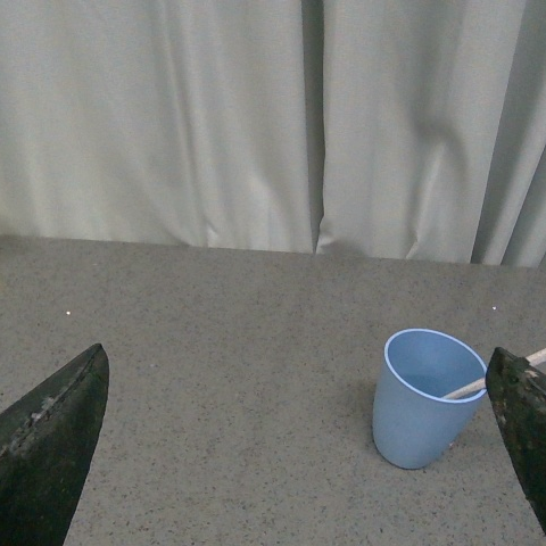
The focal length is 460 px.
Q1. Is the strip of image to the left of the blue cup wider than the strip to its right?
A1. yes

Q2. Splitting the photo down the middle, which half would be wrong to throw away if the blue cup is needed, right or left?
A2. right

